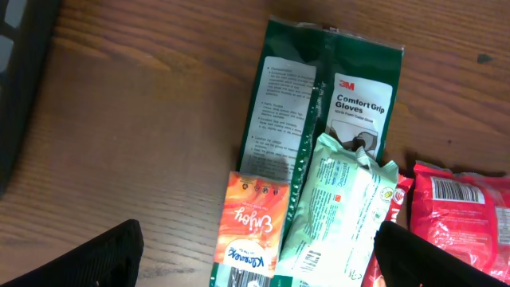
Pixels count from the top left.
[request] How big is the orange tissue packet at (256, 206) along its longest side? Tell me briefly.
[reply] Taking its longest dimension, the orange tissue packet at (256, 206) measures about 7.5 cm.
